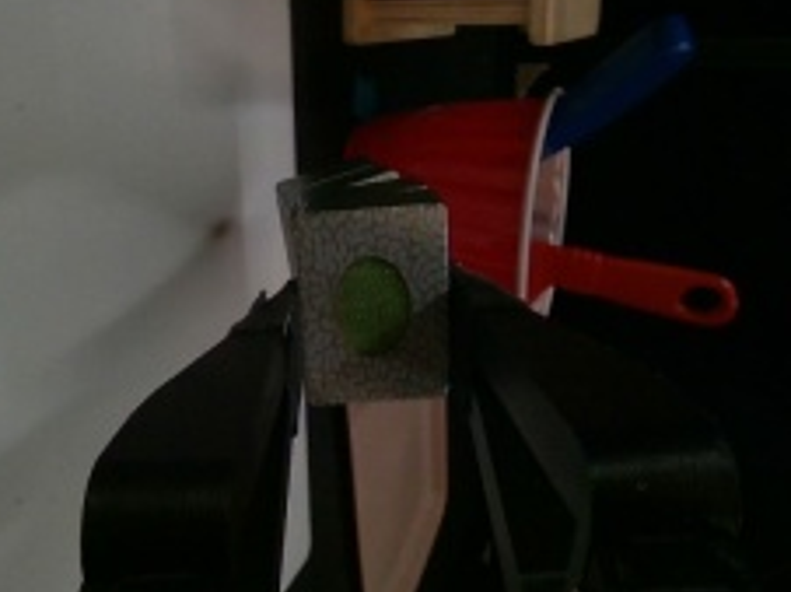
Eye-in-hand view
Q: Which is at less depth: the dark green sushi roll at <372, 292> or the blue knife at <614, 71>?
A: dark green sushi roll
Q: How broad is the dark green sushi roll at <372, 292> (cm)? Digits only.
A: 1.8
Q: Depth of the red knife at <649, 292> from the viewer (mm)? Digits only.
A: 289
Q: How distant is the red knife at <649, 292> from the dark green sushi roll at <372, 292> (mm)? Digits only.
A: 224
